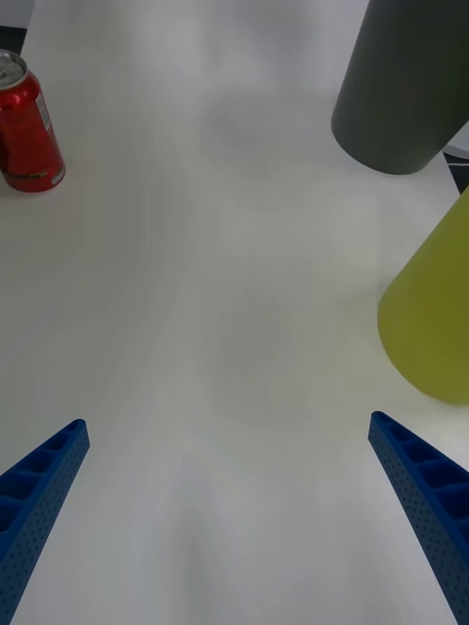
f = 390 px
<question>Out of the spot at pixel <92, 591> and the spot at pixel <211, 127>, which is closer in?</question>
<answer>The spot at pixel <92, 591>.</answer>
<question>Which one is more in the foreground, the spot at pixel <215, 483> or the spot at pixel <323, 348>?</question>
<answer>The spot at pixel <215, 483>.</answer>
<question>Is the can seen at <29, 124> or the spot at pixel <340, 129> the nearer one?</question>
<answer>The can seen at <29, 124>.</answer>
